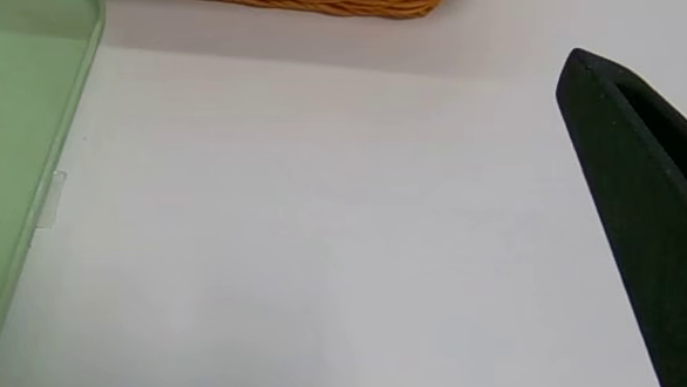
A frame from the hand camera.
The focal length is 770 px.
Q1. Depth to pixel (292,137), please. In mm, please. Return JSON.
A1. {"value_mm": 371}

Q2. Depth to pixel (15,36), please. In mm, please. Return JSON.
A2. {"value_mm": 380}

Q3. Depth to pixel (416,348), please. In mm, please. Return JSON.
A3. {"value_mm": 317}

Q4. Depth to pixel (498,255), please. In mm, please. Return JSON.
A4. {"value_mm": 349}

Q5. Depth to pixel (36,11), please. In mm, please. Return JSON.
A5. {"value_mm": 391}

